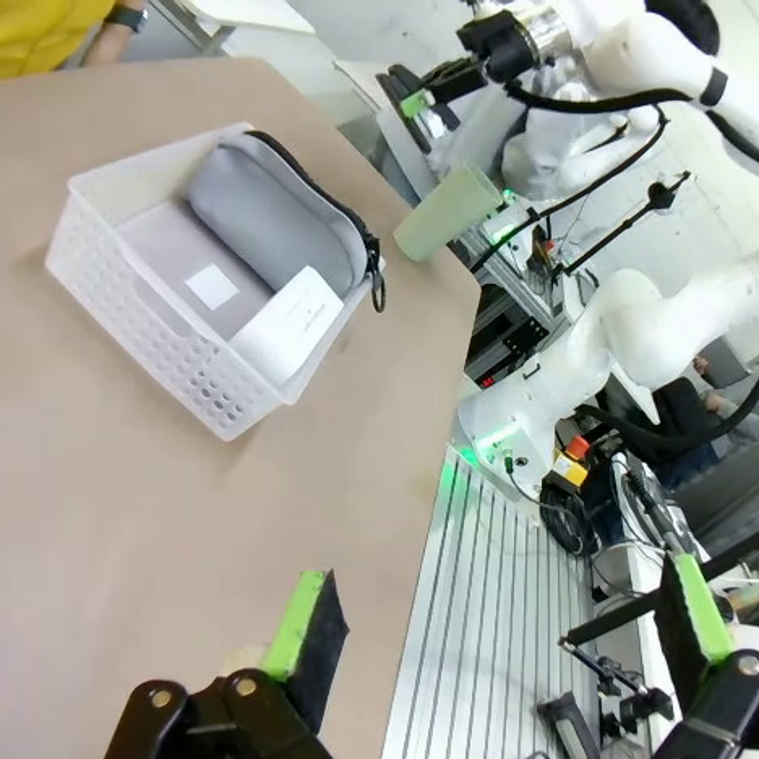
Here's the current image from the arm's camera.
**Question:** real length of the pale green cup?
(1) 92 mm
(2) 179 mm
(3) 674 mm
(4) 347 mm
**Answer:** 2

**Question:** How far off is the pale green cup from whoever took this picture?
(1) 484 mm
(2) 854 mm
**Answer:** 2

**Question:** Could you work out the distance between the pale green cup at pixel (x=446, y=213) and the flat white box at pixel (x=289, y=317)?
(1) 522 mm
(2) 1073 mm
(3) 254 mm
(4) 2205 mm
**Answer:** 1

